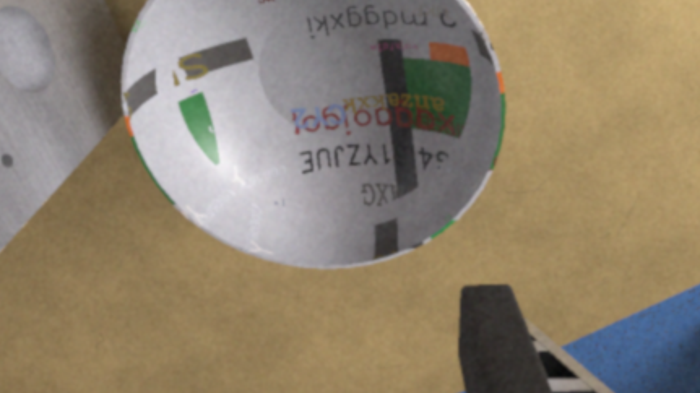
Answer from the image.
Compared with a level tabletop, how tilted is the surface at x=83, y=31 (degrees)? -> 90
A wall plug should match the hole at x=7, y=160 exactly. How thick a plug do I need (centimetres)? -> 0.4
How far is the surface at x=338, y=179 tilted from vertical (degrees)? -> 56
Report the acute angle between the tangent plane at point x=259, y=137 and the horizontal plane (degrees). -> 29
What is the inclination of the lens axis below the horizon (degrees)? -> 54
